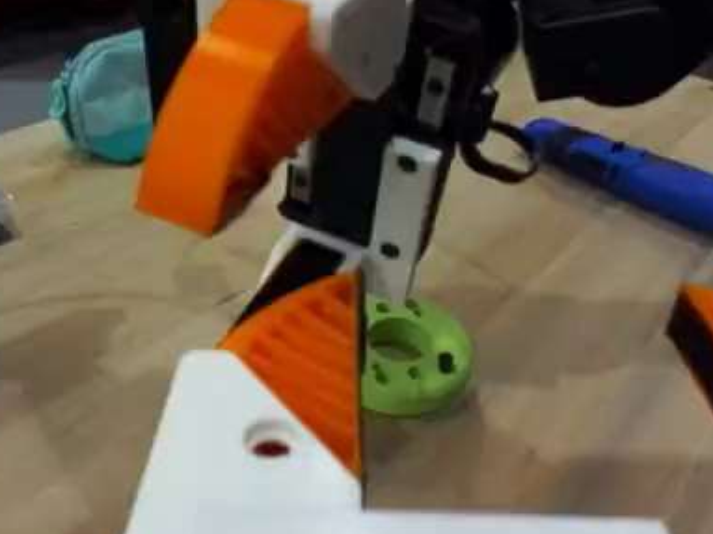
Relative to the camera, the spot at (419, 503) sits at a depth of 0.296 m.
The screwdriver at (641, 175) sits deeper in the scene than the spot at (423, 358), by 0.157 m.
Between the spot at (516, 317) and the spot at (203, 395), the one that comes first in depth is the spot at (203, 395).
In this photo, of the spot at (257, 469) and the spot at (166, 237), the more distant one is the spot at (166, 237).
